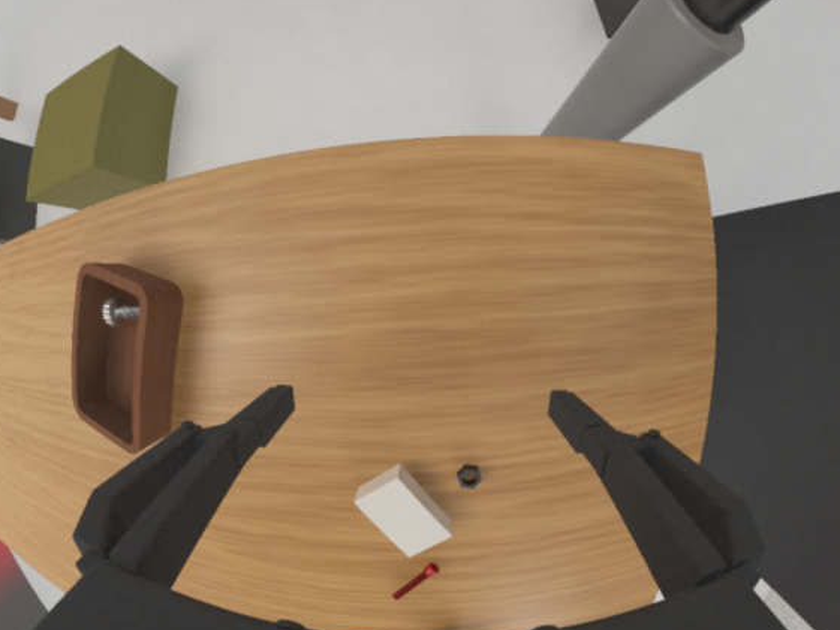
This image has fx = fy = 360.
Figure out whether the block at <403, 511> lies left or right of the hand.
(A) left
(B) right
A

From the wrist camera, does the tray at <114, 355> show up left or right of the gripper?
(A) left
(B) right
A

Forward distance along the approach axis, fingertips to the bolt at <417, 579>?
(A) 3.1 cm
(B) 5.5 cm
A

Should the TCP slide left or right to align with the bolt at <119, 312>?
(A) left
(B) right
A

Check whether the nut at <469, 482> lies right of the TCP.
(A) Yes
(B) No
A

For alignment with the bolt at <417, 579>, what lateral step should the arm take? (Unit: cm)
Left 0.3 cm

To grab the surface at <199, 184>, do I steer left or right?
(A) right
(B) left
B

What's the fingertip-to-target distance if the target is the surface at <662, 374>?
(A) 5.0 cm
(B) 8.9 cm
(C) 15.8 cm
C

